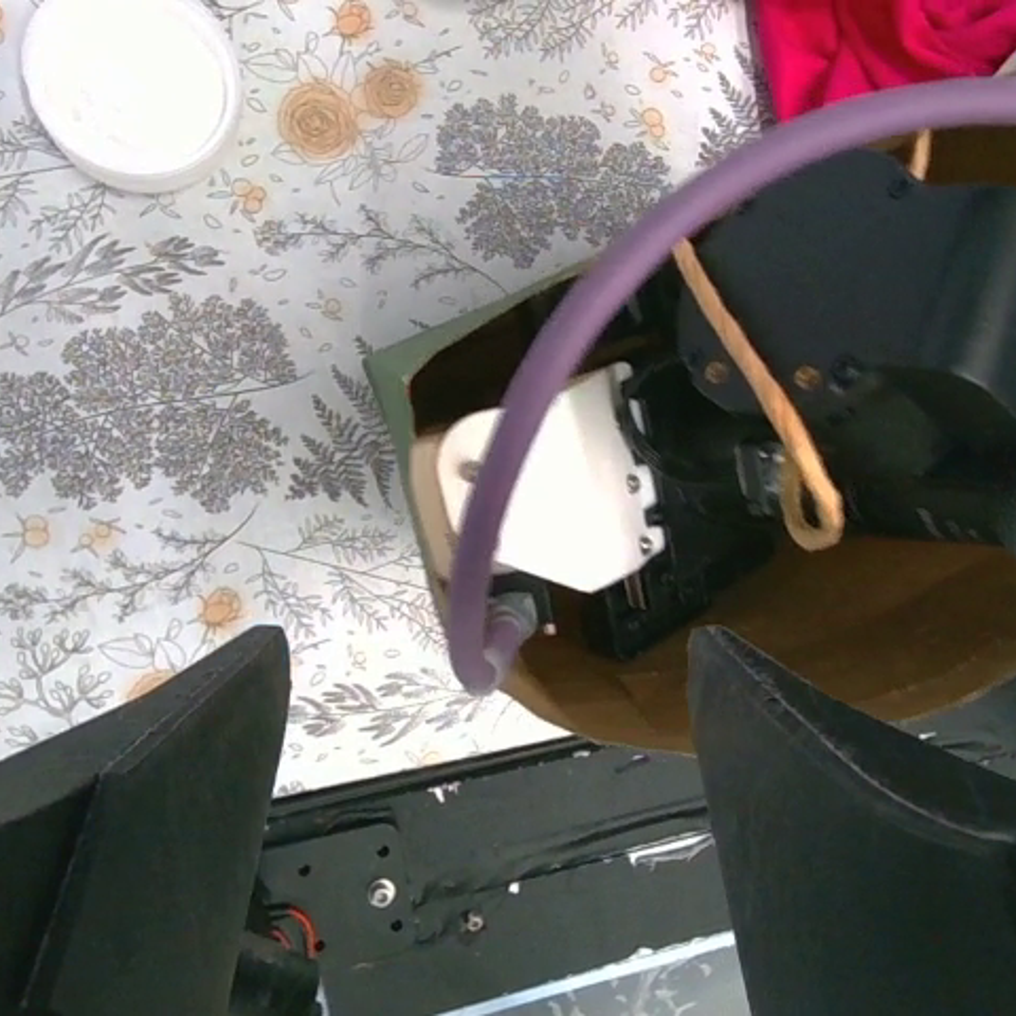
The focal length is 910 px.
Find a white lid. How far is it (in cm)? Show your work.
Position in the image: (130, 68)
Edges: (28, 96), (240, 96)
Apparent span = 240 - 28 = 212 px
Physical span ≈ 9.2 cm
Distance = focal length · physical span / apparent span = 910 · 9.2 / 212 = 39.5 cm
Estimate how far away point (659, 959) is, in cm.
50.4
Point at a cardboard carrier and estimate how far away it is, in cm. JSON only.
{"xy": [940, 650], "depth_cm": 26.5}
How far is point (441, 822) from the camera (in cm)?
47.9
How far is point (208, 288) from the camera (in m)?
0.449
